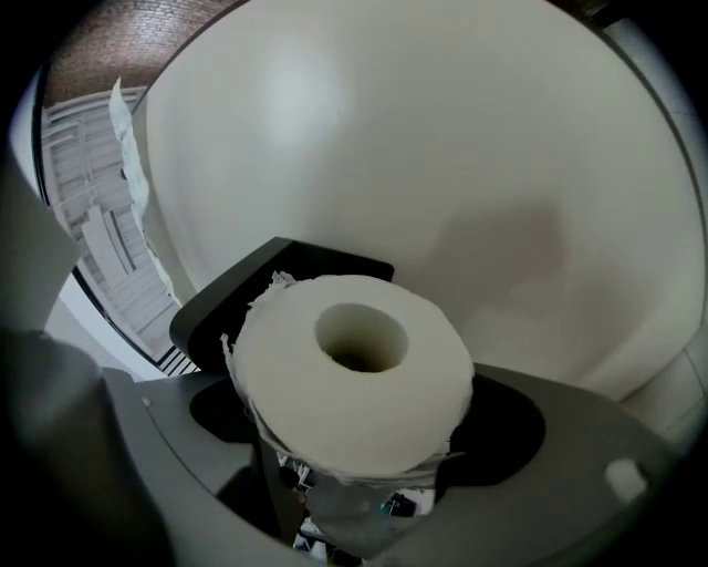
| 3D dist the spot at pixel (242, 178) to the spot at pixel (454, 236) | 0.154 m |
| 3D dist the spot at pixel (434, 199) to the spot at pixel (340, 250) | 0.067 m |
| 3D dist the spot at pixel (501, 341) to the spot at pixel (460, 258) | 0.097 m |
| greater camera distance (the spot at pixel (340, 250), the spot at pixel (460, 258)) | the spot at pixel (340, 250) |
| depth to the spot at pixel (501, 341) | 0.114 m |
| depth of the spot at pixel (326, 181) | 0.089 m |
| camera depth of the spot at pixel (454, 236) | 0.085 m |
